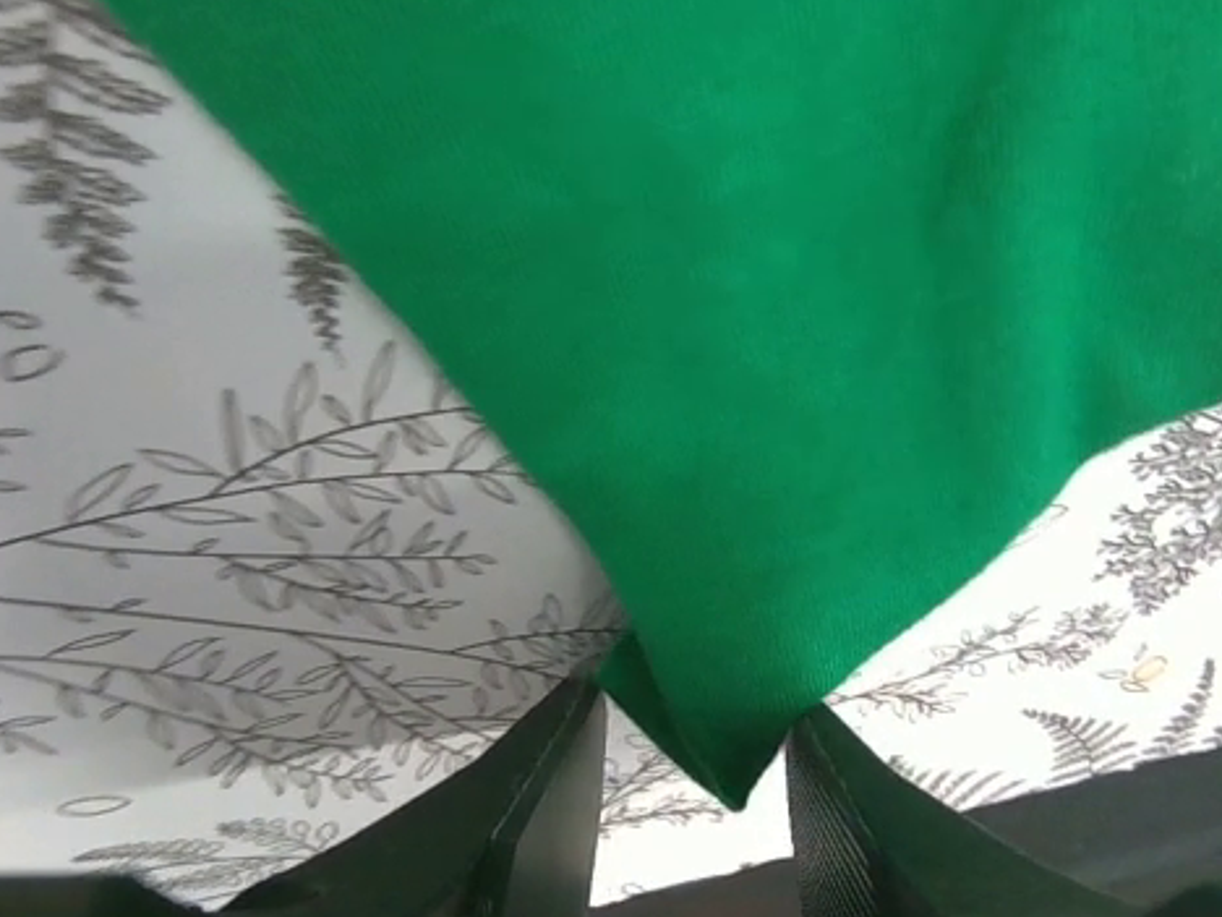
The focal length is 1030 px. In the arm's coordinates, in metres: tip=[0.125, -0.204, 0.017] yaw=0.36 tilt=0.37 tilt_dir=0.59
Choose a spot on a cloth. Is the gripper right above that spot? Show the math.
Cloth: at (810, 249)
Spot straight below the gripper: (685, 710)
Gap right in the image ≈ 0.014 m
Gap up in the image ≈ 0.068 m
Image right, in the arm's axes = (cos(yaw), sin(yaw)) = (cos(0.36), sin(0.36)) = (0.936, 0.352)
Image up, in the arm's axes = (-sin(yaw), cos(yaw)) = (-0.352, 0.936)
Move = gap right · image right + gap up · image up = 0.014 · (0.936, 0.352) + 0.068 · (-0.352, 0.936) = (-0.011, 0.069) m
Target = tip + move = (0.125, -0.204) + (-0.011, 0.069) = (0.114, -0.135) m
Length of the move = √((-0.011)² + 0.069²) = 0.070 m
Lined up (within 0.02 m)? 0.070 ≥ 0.02, so no
